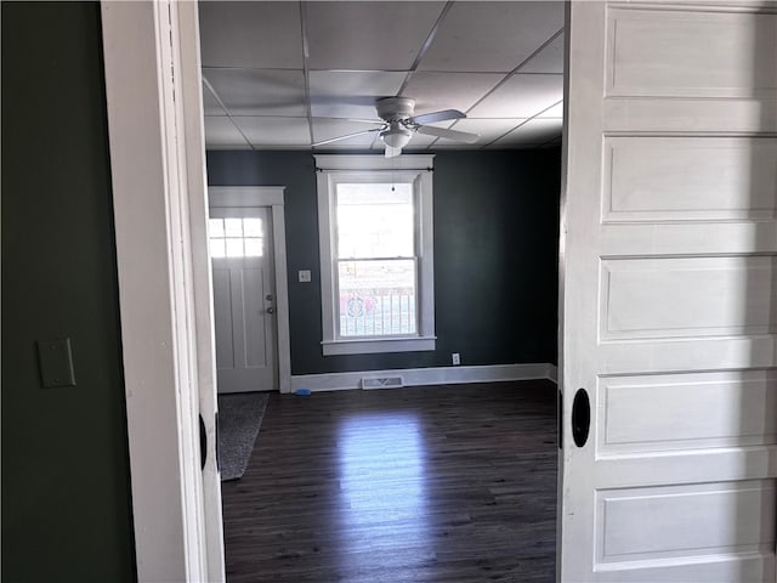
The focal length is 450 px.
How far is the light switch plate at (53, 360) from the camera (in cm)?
94.9
